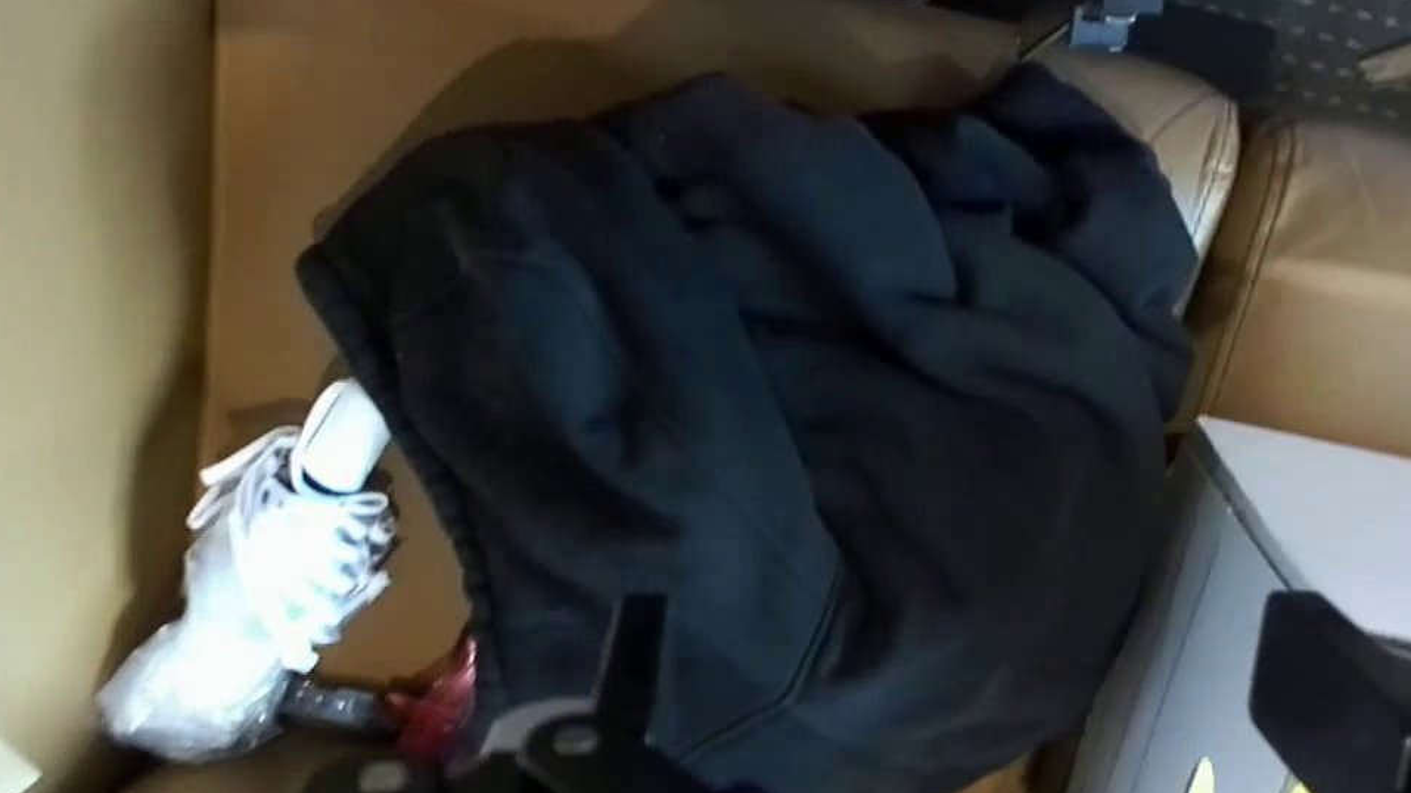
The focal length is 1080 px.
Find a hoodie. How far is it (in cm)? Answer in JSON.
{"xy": [763, 439], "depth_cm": 48.1}
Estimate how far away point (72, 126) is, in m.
0.50
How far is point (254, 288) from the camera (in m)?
0.64
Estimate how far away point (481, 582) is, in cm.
56.7
